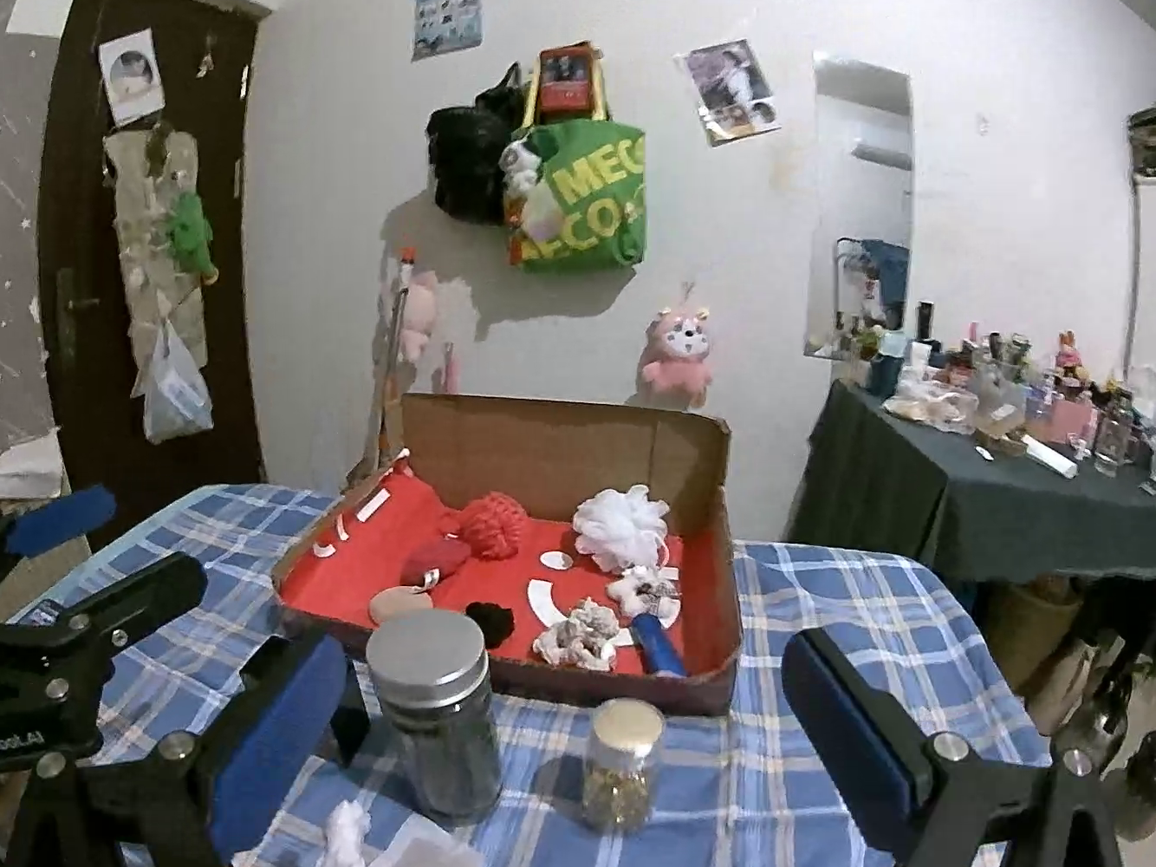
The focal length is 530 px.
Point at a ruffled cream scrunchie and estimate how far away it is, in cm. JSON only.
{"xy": [582, 632], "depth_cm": 38.4}
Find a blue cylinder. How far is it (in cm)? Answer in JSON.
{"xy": [660, 643], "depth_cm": 39.3}
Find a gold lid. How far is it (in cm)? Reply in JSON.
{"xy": [626, 722], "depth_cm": 25.0}
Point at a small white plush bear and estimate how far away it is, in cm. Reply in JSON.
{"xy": [645, 589], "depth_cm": 47.4}
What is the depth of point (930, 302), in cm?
115.9
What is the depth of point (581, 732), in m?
0.325
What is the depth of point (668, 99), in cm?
109.3
